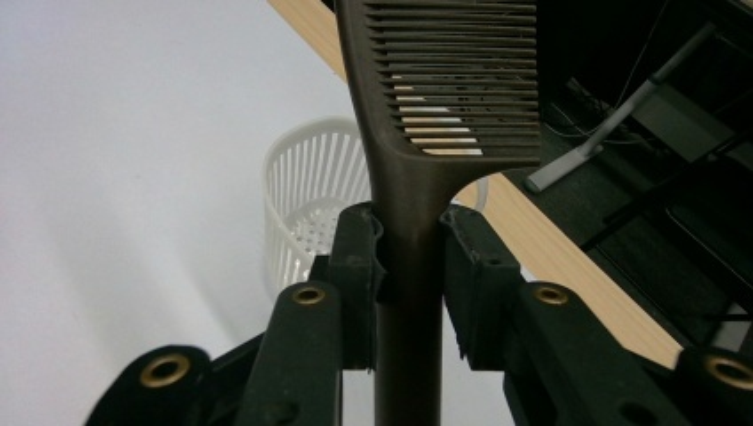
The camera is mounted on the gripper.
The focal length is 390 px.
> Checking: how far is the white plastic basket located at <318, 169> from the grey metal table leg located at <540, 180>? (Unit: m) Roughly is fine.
1.26 m
